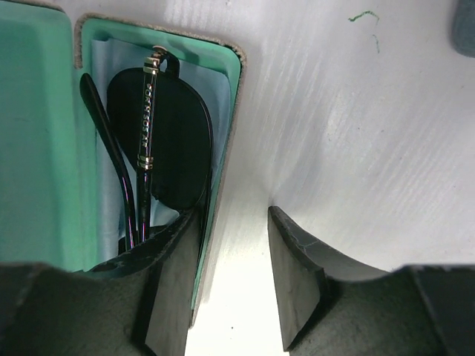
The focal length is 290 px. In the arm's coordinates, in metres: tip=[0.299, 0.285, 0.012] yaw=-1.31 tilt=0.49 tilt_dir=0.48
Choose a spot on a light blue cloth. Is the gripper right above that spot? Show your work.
Light blue cloth: pixel (114, 55)
Spot straight below the gripper: (234, 210)
Gap right in the image ~ -0.047 m
Gap up in the image ~ 0.075 m
Image right, in the arm's axes = (cos(yaw), sin(yaw)) = (cos(-1.31), sin(-1.31)) = (0.258, -0.966)
Image up, in the arm's axes = (-sin(yaw), cos(yaw)) = (0.966, 0.258)
Move = gap right * image right + gap up * image up = -0.047 * (0.258, -0.966) + 0.075 * (0.966, 0.258) = (0.060, 0.065) m
Target = tip + move = (0.299, 0.285) + (0.060, 0.065) = (0.359, 0.350) m
Length of the move = sqrt(0.060**2 + 0.065**2) = 0.088 m
Lined up (within 0.02 m)? 0.088 >= 0.02, so no
